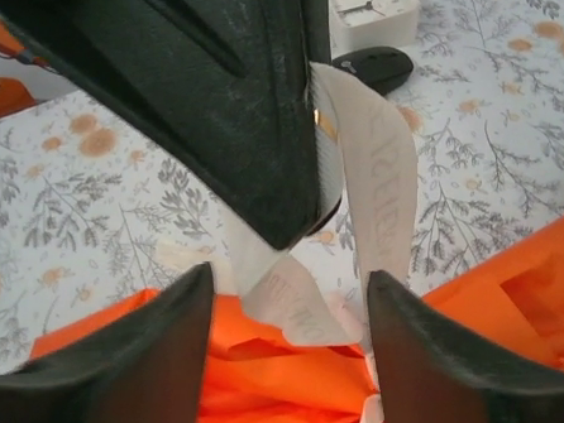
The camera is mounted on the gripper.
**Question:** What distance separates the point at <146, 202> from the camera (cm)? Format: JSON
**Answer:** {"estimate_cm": 46.2}

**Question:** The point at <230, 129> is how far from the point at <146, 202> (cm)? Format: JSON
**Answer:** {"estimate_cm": 38.0}

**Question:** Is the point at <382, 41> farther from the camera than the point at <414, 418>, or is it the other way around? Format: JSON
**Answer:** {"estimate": "point at <382, 41>"}

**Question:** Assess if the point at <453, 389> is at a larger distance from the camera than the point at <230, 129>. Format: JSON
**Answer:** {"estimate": false}

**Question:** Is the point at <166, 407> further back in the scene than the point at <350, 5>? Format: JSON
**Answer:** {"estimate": false}

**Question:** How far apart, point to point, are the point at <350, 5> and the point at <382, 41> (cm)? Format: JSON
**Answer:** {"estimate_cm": 5.3}

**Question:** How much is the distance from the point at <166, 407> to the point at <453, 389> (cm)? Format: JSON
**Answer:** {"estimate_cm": 5.7}

